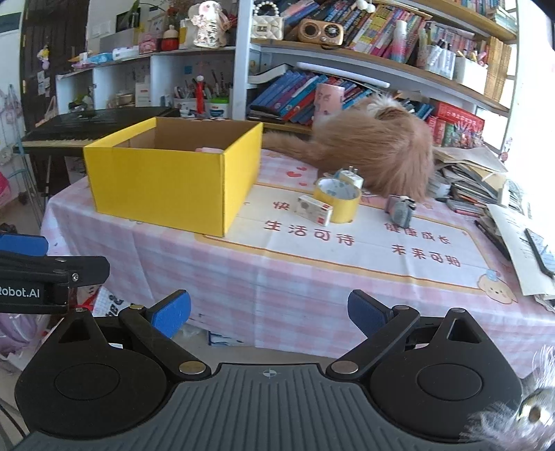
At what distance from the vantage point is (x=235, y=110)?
0.790 m

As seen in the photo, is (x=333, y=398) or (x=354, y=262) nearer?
(x=333, y=398)

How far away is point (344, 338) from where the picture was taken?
344mm

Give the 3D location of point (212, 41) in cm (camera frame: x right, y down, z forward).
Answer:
(-18.2, -62.9, 67.9)

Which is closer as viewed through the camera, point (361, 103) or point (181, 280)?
point (181, 280)

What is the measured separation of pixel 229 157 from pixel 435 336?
282 mm

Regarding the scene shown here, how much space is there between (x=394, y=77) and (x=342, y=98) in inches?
10.09

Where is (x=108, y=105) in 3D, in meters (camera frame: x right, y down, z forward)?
(-0.807, -0.635, 1.025)

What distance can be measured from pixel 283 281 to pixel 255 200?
17.6cm

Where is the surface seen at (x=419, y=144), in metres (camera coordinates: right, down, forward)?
(0.339, -0.193, 0.486)

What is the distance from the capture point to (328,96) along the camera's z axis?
69.3 cm

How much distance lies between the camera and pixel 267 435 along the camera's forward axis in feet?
0.120

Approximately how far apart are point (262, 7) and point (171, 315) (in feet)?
2.975

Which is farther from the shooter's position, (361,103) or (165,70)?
(165,70)

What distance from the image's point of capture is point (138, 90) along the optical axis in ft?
3.029

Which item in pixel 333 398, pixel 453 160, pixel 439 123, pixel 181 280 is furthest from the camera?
pixel 439 123

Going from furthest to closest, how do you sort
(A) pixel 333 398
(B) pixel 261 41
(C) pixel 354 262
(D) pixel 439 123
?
(D) pixel 439 123
(B) pixel 261 41
(C) pixel 354 262
(A) pixel 333 398

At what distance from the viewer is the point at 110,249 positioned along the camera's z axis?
0.390 metres

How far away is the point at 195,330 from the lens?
0.993m

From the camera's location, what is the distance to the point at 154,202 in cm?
33.3

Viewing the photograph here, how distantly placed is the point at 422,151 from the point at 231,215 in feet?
1.459

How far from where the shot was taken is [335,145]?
547 mm

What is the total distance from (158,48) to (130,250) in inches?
34.79
